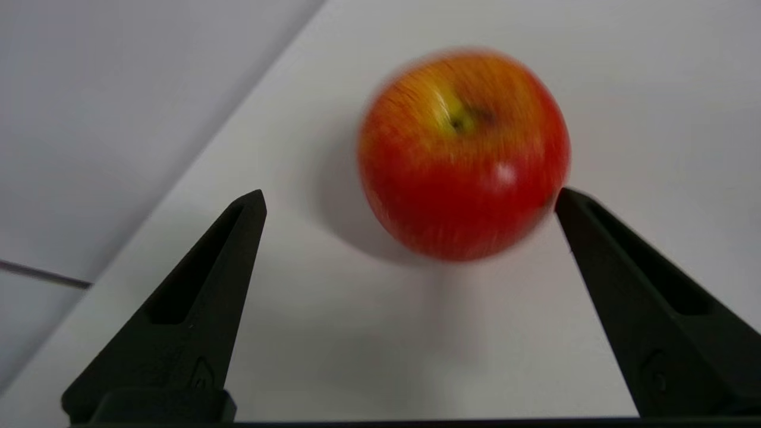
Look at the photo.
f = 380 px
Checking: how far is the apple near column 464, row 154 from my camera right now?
It's roughly 13 cm from the lens.
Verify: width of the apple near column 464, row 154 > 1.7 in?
yes
